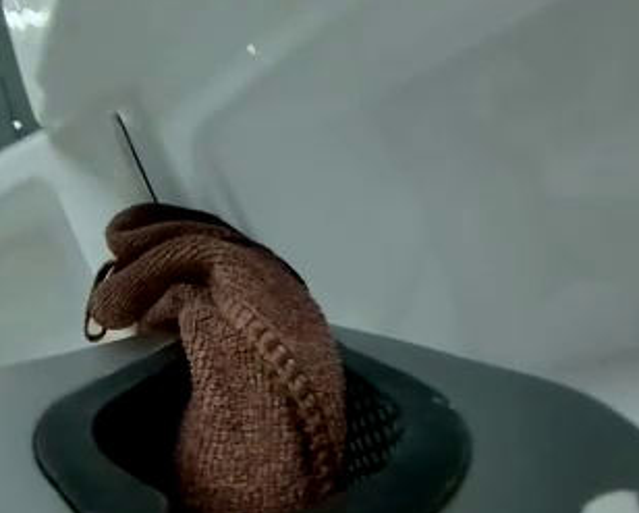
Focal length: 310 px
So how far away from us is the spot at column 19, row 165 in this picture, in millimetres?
Roughly 87 millimetres from the viewpoint.

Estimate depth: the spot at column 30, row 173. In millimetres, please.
I'd say 89 millimetres.

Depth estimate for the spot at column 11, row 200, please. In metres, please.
The depth is 0.091 metres.

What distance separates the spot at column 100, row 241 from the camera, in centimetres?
I'd estimate 10.6 centimetres.

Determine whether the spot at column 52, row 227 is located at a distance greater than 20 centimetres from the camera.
No.

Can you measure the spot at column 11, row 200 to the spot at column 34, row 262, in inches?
1.2 inches or so.

